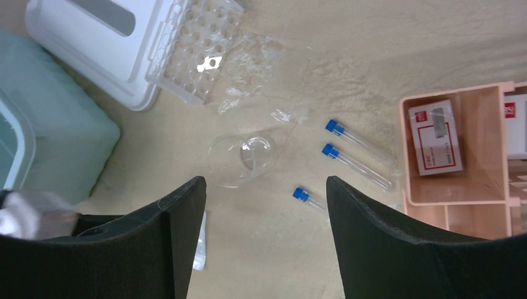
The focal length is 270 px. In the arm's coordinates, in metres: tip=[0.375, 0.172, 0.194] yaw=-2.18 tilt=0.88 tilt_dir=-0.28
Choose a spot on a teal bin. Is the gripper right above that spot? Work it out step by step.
Teal bin: pixel (59, 134)
Going straight down, the gripper lands at: (324, 155)
Error right in the picture ≈ -0.295 m
Error up in the picture ≈ 0.027 m
Picture right, in the arm's axes = (cos(yaw), sin(yaw)) = (cos(-2.18), sin(-2.18)) = (-0.572, -0.820)
Picture up, in the arm's axes = (-sin(yaw), cos(yaw)) = (0.820, -0.572)
Move = error right × picture right + error up × picture up = -0.295 × (-0.572, -0.820) + 0.027 × (0.820, -0.572) = (0.191, 0.226) m
Target = tip + move = (0.375, 0.172) + (0.191, 0.226) = (0.566, 0.398) m
Distance to move = √(0.191² + 0.226²) = 0.296 m
Lined up (within 0.02 m)? 0.296 ≥ 0.02, so no
